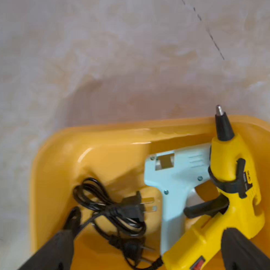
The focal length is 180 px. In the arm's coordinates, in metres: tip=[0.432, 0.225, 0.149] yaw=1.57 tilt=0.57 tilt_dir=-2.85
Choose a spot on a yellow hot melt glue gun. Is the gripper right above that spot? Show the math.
Yellow hot melt glue gun: at (201, 248)
Going straight down, the gripper lands at: (163, 197)
Offset right in the image ≈ 0.036 m
Offset up in the image ≈ -0.034 m
Image right, in the arm's axes = (cos(yaw), sin(yaw)) = (cos(1.57), sin(1.57)) = (0.001, 1.000)
Image up, in the arm's axes = (-sin(yaw), cos(yaw)) = (-1.000, 0.001)
Move = offset right × image right + offset up × image up = 0.036 × (0.001, 1.000) + (-0.034) × (-1.000, 0.001) = (0.034, 0.036) m
Target = tip + move = (0.432, 0.225) + (0.034, 0.036) = (0.466, 0.261) m
Distance to move = √(0.034² + 0.036²) = 0.050 m
Lined up (within 0.02 m)? 0.050 ≥ 0.02, so no
